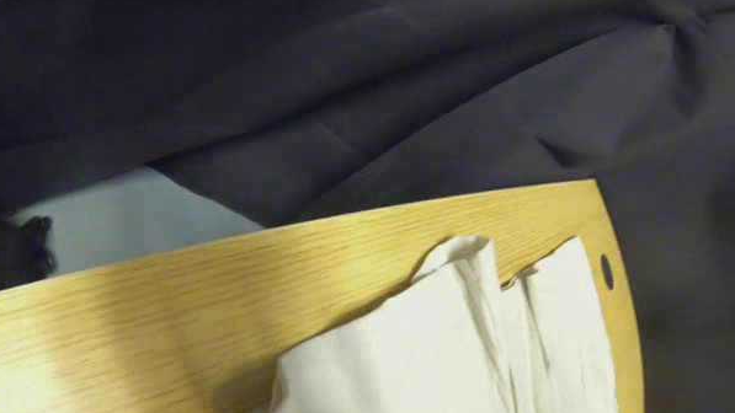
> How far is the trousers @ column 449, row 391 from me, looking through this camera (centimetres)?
17.9 centimetres.
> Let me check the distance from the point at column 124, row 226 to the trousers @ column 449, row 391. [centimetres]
80.5 centimetres.
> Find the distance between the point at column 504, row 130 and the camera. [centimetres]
53.9 centimetres.
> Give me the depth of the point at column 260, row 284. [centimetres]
14.8 centimetres.
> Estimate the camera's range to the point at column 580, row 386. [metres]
0.290 metres.
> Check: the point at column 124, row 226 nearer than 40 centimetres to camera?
No.
